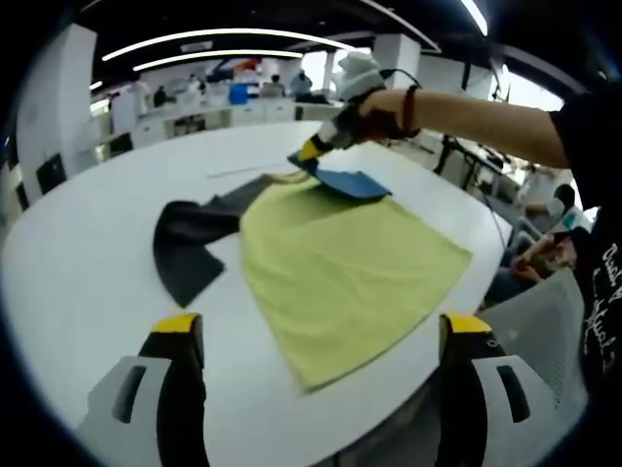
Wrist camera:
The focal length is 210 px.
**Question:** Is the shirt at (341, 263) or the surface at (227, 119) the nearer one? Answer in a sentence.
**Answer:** Of the shirt at (341, 263) and the surface at (227, 119), the lower depth value goes to the shirt at (341, 263).

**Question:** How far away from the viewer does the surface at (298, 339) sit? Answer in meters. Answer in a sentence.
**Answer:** The camera sees the surface at (298, 339) at a depth of 0.202 m.

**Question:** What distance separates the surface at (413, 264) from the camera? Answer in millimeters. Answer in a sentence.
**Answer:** The surface at (413, 264) appears at a camera distance of 299 mm.

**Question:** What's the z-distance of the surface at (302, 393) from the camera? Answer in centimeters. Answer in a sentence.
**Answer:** Seen from the camera, the surface at (302, 393) lies at a depth of 15.6 cm.

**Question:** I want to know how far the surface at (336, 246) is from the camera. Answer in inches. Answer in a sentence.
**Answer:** In camera coordinates, the surface at (336, 246) has a depth of 12.6 in.

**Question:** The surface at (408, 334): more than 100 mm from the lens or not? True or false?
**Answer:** True

